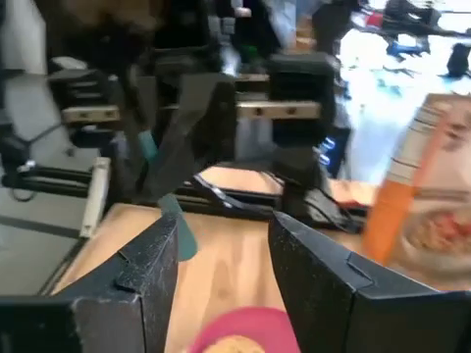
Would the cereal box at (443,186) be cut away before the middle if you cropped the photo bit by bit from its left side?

no

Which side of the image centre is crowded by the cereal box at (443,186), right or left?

right

